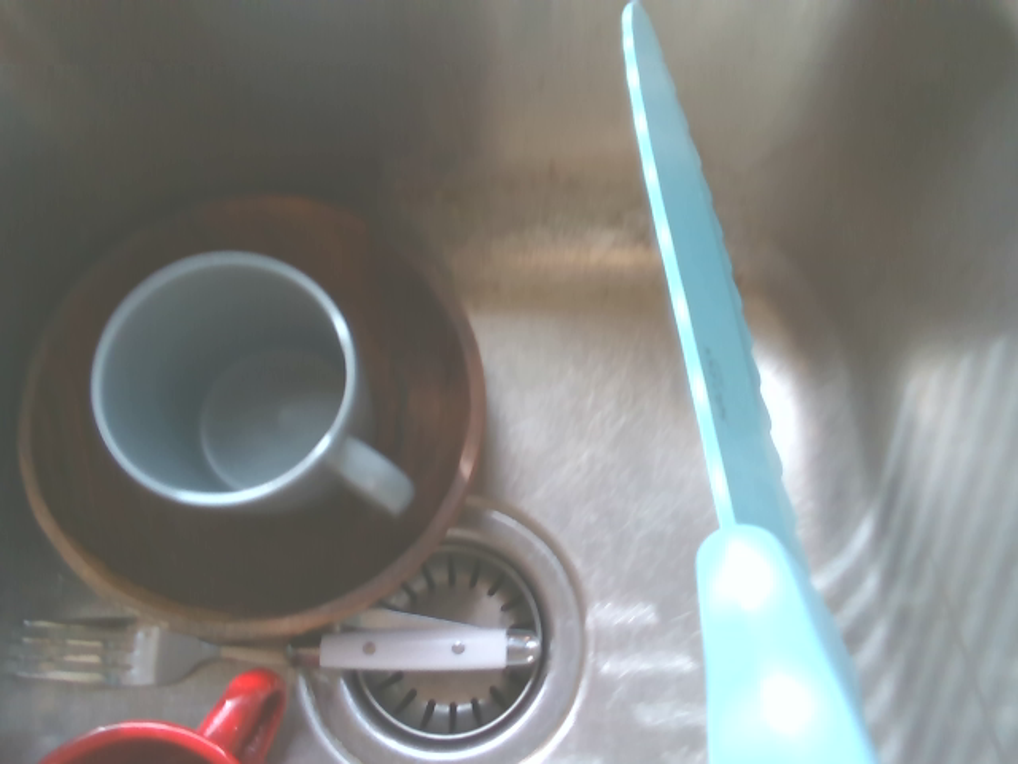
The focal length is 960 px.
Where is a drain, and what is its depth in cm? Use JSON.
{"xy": [465, 584], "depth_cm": 40.6}
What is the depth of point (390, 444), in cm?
40.1
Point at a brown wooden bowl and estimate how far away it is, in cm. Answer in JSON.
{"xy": [213, 573], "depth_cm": 36.9}
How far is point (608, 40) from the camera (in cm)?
35.1
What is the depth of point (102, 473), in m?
0.37
